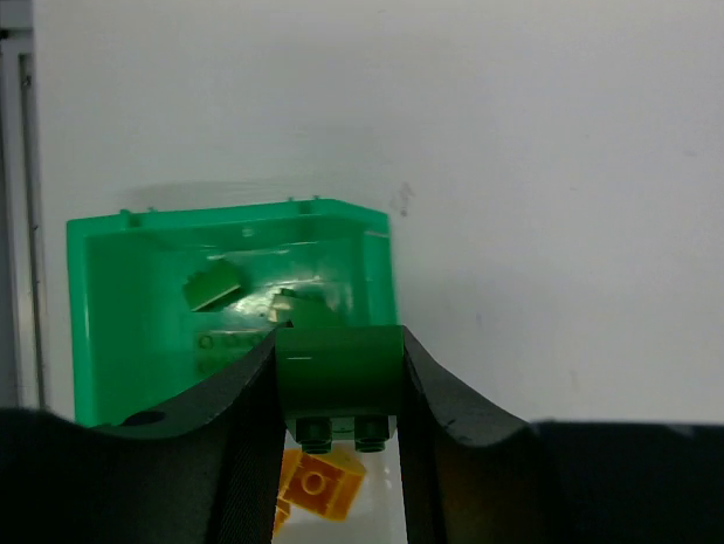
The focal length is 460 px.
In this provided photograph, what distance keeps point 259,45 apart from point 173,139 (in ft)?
0.305

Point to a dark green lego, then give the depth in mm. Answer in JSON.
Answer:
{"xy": [340, 371], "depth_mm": 123}

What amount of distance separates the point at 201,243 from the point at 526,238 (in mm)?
234

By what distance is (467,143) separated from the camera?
34.6 cm

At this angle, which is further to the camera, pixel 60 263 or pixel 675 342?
pixel 675 342

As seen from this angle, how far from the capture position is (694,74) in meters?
0.374

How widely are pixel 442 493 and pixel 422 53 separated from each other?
35.1 cm

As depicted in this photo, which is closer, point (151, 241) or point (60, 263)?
point (151, 241)

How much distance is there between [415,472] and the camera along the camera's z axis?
0.086 m

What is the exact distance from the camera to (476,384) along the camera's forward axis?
1.100ft

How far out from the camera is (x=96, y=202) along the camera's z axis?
311mm

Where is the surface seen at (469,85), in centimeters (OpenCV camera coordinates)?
(8.2, -14.2, 35.0)

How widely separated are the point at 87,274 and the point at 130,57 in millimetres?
177

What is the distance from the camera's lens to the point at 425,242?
13.28 inches

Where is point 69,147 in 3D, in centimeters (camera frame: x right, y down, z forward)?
(-20.0, -8.5, 31.2)

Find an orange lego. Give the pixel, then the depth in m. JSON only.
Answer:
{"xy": [322, 480], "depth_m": 0.275}

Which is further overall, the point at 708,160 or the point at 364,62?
the point at 708,160

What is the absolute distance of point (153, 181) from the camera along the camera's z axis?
317mm

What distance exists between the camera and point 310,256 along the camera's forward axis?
0.323 m
